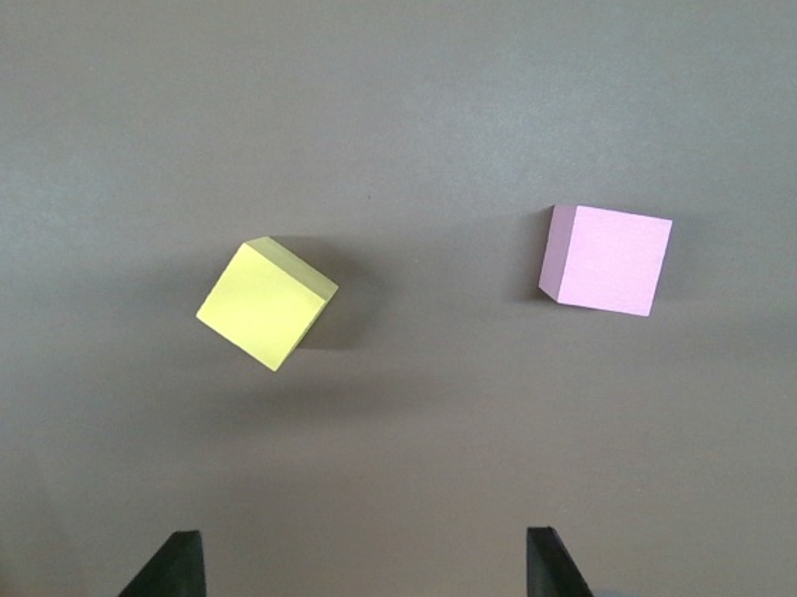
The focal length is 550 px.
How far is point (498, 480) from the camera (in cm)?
43.9
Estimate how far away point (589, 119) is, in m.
0.37
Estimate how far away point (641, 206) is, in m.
0.39
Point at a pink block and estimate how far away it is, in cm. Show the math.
Location: (603, 254)
Edges: (596, 307), (612, 212)
Apparent size = √((612 - 596)² + (307 - 212)²) = 96 px
Real size ≈ 5.8 cm
Depth = focal length · real size / apparent size = 550 · 5.8 / 96 = 33.2 cm
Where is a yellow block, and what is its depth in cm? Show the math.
Location: (268, 297)
Edges: (235, 343), (297, 256)
Apparent size = √((297 - 235)² + (343 - 256)²) = 107 px
Real size ≈ 7.4 cm
Depth = focal length · real size / apparent size = 550 · 7.4 / 107 = 38.0 cm
